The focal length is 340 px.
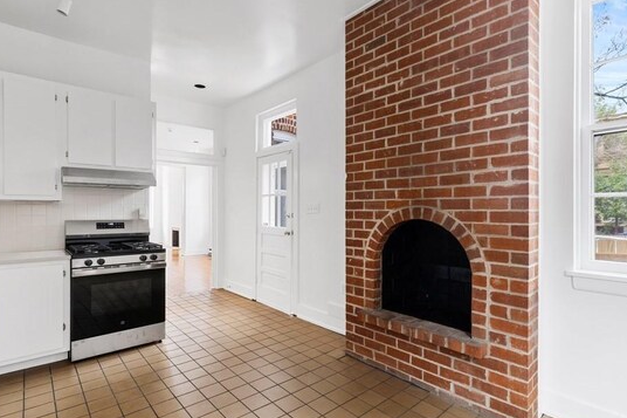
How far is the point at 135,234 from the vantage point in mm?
3690

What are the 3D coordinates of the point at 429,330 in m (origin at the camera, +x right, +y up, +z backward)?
(0.79, -0.82, -2.34)

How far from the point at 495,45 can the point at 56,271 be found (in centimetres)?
356

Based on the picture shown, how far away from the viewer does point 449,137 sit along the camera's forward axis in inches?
90.0

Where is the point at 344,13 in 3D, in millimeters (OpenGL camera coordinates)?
(261, 1666, -2928)

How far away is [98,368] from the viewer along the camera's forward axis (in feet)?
9.03

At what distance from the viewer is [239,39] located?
10.8 feet

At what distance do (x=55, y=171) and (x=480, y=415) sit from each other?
3.76m

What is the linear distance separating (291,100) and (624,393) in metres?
3.82

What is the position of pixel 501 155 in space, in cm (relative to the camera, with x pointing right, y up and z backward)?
(111, 32, -205)

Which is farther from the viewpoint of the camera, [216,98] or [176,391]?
[216,98]

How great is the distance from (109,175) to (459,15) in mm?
3199

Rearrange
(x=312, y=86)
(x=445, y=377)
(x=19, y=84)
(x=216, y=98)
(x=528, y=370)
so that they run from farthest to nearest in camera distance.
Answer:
(x=216, y=98)
(x=312, y=86)
(x=19, y=84)
(x=445, y=377)
(x=528, y=370)

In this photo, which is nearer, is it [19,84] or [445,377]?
[445,377]

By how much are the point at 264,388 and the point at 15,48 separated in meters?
3.64

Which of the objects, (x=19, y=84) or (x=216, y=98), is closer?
(x=19, y=84)

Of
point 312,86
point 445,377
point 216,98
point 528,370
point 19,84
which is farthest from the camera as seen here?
point 216,98

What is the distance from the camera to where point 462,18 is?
2223 millimetres

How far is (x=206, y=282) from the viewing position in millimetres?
5825

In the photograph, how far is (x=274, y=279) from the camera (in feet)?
14.7

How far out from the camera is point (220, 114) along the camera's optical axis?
5461mm

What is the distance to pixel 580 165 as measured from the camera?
200 centimetres

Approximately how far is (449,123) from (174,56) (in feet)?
9.67
